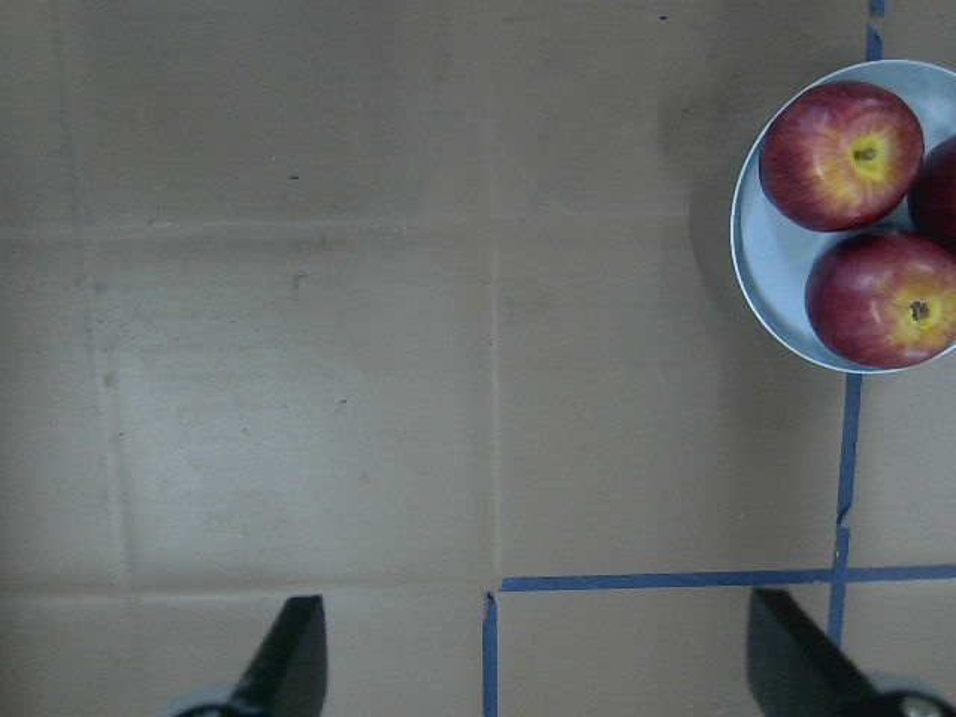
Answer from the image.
Pushed sideways the short way to the frame's border, which border does the apple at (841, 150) hit, right or left?
Answer:
right
Should someone behind the camera, looking the same way, grab the apple with their left or right hand to avoid reaching across their body?
Answer:
right
If the camera pans right, does the plate at (774, 253) leave the frame earlier or later than whatever is at the centre right now?
Answer:
later
